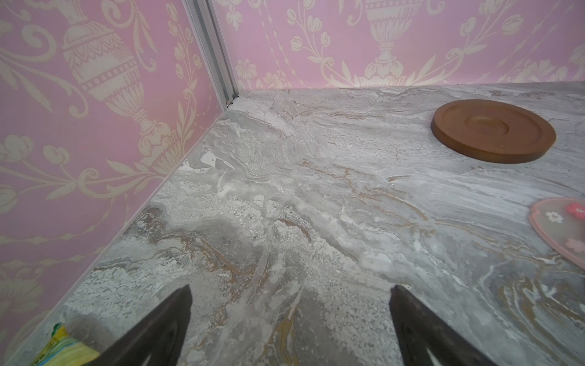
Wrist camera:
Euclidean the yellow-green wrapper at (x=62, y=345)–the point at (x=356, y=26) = 478 mm
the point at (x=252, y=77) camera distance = 450 mm
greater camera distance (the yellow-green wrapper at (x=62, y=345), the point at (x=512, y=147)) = The point at (x=512, y=147)
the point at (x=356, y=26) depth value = 345 mm
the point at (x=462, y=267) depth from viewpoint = 149 mm
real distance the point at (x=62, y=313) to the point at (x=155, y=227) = 85 mm
